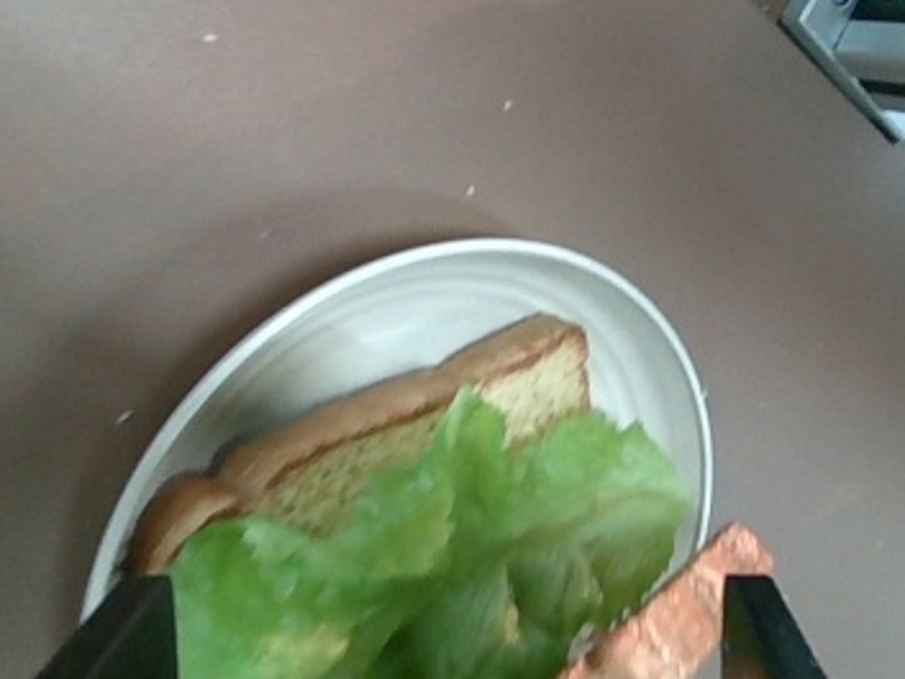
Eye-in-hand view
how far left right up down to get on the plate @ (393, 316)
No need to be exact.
Left: 1 inch, then up: 1 inch.
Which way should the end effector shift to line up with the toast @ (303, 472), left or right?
Left.
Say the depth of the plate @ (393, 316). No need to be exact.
11 inches.
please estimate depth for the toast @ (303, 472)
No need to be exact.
10 inches.
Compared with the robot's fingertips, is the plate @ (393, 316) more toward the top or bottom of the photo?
The plate @ (393, 316) is nearer the top of the photo than the robot's fingertips.
